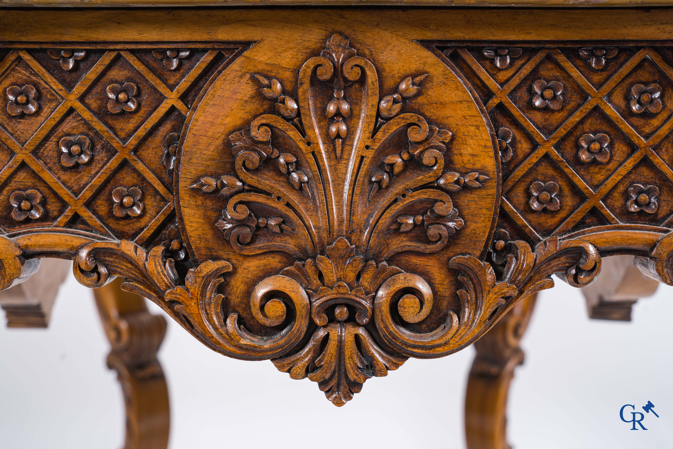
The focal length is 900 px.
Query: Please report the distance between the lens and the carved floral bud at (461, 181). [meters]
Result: 0.635 m
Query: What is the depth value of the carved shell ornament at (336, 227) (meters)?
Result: 0.638 m
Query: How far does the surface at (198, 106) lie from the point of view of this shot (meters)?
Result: 0.624 m
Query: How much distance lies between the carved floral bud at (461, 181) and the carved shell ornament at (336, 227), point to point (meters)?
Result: 0.094 m
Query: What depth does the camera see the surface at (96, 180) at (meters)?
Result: 0.636 m
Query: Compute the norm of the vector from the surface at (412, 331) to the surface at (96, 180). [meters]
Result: 0.252 m
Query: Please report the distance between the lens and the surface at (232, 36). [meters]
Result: 0.617 m
